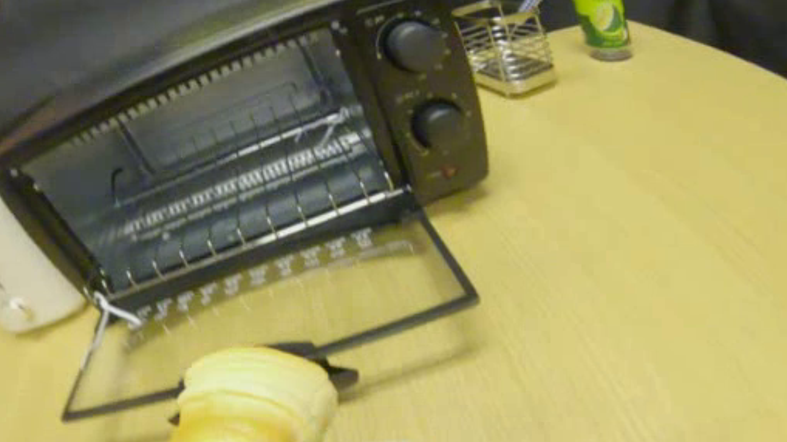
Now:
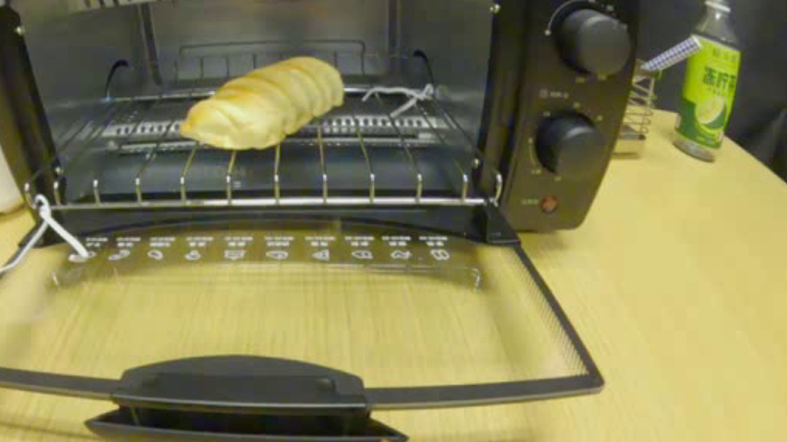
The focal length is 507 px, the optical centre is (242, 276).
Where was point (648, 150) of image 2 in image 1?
[563, 73]
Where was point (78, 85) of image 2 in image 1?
[91, 200]
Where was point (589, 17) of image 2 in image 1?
[403, 30]
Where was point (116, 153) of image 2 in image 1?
[139, 243]
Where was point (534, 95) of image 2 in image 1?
[393, 102]
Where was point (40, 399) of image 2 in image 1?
[144, 414]
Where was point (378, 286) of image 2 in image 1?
[341, 276]
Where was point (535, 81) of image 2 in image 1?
[389, 92]
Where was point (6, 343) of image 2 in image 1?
[110, 394]
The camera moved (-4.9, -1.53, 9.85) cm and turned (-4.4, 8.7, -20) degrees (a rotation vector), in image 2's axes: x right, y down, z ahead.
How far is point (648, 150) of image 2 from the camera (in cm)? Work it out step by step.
Same point in image 1: (563, 73)
Lens distortion: too large to triangulate
Depth by eye ≈ 35.2 cm
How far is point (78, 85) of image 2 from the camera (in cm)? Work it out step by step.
Same point in image 1: (91, 200)
Lens distortion: too large to triangulate
Depth by eye ≈ 27.6 cm
